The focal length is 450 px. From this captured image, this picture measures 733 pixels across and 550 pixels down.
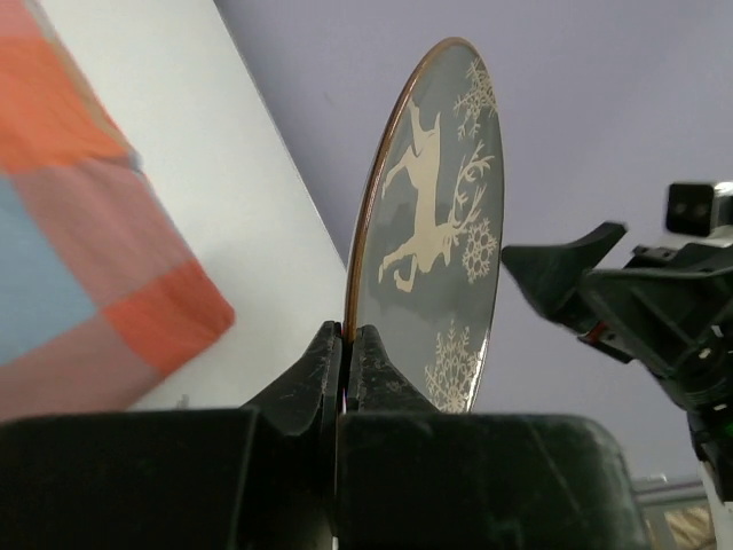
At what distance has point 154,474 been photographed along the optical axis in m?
0.03

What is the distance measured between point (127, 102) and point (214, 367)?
0.835ft

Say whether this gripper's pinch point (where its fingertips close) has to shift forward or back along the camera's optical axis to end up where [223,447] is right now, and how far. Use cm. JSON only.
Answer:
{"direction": "back", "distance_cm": 11.5}

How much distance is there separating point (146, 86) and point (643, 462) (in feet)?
2.75

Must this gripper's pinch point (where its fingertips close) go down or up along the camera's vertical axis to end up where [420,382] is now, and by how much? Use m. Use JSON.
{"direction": "down", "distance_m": 0.033}

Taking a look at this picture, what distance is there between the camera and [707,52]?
530 mm

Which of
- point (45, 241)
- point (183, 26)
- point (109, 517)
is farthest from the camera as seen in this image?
point (183, 26)

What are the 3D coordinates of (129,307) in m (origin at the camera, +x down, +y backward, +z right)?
(0.019, -0.332, -0.179)

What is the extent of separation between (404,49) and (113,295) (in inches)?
20.25

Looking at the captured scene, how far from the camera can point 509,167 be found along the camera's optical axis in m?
0.63

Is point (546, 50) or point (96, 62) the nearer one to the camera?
point (96, 62)

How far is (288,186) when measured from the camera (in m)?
0.62

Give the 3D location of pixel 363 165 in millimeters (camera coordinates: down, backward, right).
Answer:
(-180, -695, -9)

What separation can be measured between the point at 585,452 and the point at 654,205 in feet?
2.23

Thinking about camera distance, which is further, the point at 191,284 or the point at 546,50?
the point at 546,50

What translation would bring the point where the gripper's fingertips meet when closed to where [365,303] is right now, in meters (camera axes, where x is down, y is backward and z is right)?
(-0.009, -0.010, 0.005)

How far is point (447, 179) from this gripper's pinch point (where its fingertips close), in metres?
0.10

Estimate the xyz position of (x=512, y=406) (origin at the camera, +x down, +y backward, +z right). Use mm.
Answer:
(203, -729, 233)

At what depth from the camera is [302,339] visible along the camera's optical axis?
52.2 cm

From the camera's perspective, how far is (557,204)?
0.63 m

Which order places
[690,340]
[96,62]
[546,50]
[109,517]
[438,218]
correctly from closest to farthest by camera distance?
[109,517]
[438,218]
[690,340]
[96,62]
[546,50]

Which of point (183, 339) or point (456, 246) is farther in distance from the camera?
point (183, 339)

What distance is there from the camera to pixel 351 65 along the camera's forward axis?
65.8cm

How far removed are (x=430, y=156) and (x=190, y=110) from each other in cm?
39.6

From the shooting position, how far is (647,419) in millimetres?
672

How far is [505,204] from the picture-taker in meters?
0.65

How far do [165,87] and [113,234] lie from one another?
0.21m
